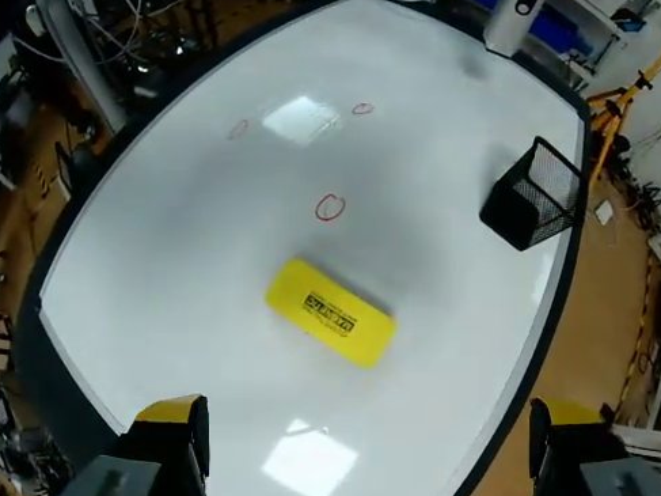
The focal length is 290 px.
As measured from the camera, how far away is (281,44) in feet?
1.304

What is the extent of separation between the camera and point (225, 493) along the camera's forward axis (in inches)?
7.73

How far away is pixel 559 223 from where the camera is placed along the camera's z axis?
20.7cm

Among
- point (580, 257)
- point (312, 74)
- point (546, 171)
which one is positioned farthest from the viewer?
point (580, 257)

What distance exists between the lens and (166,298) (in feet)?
0.859

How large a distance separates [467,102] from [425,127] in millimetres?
107

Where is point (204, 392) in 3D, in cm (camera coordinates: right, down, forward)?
(-12.7, 13.3, 23.3)

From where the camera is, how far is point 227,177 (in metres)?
0.306

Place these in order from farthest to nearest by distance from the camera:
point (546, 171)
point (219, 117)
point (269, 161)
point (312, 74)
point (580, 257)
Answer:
1. point (580, 257)
2. point (312, 74)
3. point (219, 117)
4. point (269, 161)
5. point (546, 171)

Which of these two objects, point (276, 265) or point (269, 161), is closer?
point (276, 265)

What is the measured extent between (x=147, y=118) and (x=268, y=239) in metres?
0.307

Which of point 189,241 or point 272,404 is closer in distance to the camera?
point 272,404

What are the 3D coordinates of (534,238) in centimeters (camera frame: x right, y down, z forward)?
(22.0, -1.6, 25.5)

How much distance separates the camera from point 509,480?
767 millimetres

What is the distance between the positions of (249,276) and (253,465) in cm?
18.7

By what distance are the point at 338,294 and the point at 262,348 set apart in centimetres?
8.9

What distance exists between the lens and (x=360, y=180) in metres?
0.305

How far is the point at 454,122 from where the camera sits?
0.341 m

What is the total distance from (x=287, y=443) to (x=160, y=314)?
180mm

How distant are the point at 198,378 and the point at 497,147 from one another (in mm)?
456

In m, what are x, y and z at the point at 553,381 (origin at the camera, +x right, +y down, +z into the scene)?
(1.018, 0.599, 0.916)

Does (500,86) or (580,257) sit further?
(580,257)

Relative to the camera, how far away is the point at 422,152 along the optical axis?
32.0cm
